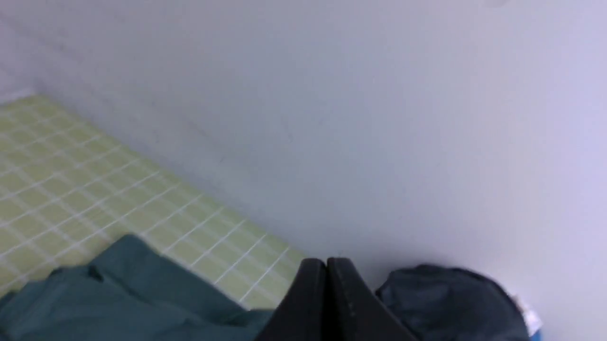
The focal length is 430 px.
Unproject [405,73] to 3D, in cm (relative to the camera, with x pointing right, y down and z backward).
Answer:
(11.0, -12.4, -50.8)

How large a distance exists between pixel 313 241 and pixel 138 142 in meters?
0.396

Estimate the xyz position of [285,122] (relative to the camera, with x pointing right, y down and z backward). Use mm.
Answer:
(-40, -83, -638)

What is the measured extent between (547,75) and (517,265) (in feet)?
0.826

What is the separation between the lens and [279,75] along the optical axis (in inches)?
23.72

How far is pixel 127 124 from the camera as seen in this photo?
2.712 feet

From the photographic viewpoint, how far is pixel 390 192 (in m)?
0.603

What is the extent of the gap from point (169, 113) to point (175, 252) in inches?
9.67

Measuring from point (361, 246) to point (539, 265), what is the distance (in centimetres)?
24.7

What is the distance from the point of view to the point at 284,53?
1.911 ft

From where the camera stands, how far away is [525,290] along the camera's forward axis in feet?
1.872

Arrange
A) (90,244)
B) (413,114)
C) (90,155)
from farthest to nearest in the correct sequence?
(90,155) > (90,244) > (413,114)

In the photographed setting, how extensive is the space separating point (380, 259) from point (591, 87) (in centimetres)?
36.6

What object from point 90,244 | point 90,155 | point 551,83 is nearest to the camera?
point 551,83

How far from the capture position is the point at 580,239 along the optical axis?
0.507 m

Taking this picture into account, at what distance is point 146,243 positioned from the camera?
0.673 metres

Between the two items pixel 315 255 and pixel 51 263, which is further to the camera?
pixel 315 255

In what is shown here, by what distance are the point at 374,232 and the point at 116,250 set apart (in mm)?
386

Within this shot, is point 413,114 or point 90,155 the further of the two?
point 90,155

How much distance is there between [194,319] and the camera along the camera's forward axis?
56.8cm

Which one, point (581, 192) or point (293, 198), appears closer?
point (581, 192)

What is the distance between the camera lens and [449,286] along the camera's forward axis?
0.566 metres

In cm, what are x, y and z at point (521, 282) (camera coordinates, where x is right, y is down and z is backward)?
(27.5, 13.8, -56.8)
